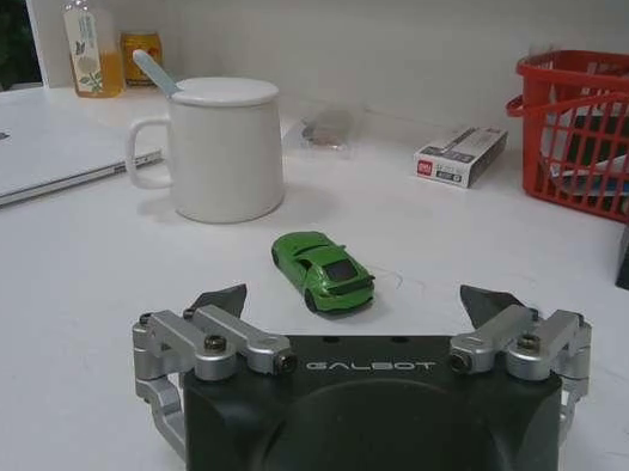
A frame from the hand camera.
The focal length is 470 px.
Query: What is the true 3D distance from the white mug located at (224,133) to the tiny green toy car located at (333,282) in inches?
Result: 5.6
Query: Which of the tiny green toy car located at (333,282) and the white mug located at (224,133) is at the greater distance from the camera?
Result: white mug
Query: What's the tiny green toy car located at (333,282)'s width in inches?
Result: 1.4
